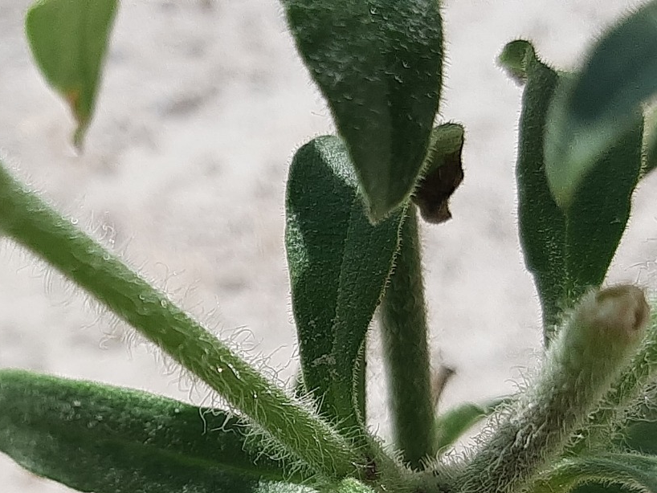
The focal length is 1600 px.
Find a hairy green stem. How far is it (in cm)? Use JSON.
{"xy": [136, 305], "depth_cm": 11.1}
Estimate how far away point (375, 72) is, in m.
0.093
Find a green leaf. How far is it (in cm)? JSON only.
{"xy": [139, 454], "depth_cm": 12.4}
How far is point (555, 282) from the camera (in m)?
0.124
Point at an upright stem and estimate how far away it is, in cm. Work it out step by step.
Position in the image: (408, 352)
Edge pixels: (408, 213), (414, 468)
Span in pixels = √((414 − 408)² + (468 − 213)²) = 255 px
True span ≈ 2.1 cm
Depth = focal length × true span / span in pixels = 1600 × 2.1 / 255 = 13.2 cm
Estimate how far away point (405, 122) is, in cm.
9.2
